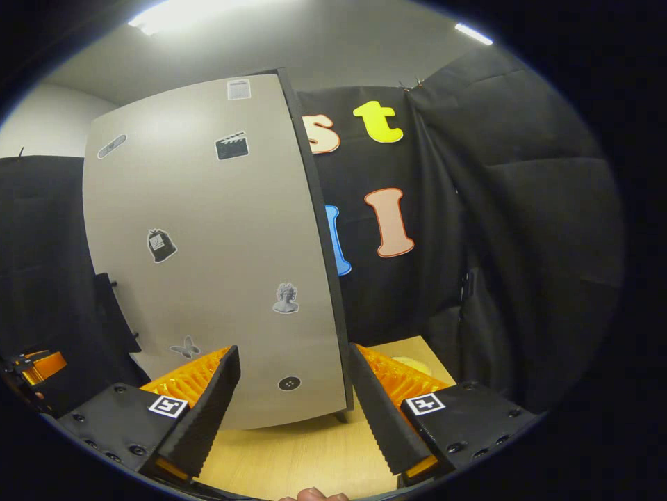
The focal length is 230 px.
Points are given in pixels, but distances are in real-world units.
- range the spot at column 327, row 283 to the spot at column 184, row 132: 330mm
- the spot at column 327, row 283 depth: 313mm
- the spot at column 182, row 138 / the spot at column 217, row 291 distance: 260mm
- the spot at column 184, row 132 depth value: 221mm
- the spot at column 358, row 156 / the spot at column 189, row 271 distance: 780mm
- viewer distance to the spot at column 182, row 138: 224mm
